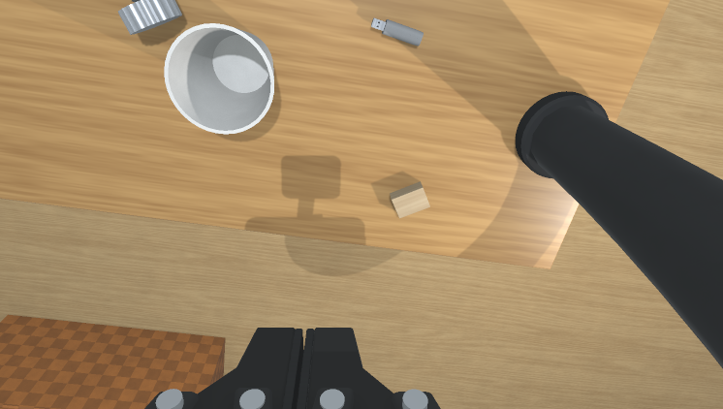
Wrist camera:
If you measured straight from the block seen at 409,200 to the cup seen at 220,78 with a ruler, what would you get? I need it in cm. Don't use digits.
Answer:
Twenty-three centimetres.
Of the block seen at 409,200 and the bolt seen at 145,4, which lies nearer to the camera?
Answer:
The bolt.
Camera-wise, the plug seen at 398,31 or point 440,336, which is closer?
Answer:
The plug seen at 398,31.
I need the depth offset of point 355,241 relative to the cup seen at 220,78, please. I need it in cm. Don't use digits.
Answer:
Ten centimetres.
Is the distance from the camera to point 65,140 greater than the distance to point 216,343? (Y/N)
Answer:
N.
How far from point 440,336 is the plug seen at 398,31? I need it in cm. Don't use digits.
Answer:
One hundred forty-three centimetres.
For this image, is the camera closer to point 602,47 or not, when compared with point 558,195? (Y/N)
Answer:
Y.
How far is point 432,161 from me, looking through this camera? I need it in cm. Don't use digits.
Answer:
Forty-seven centimetres.
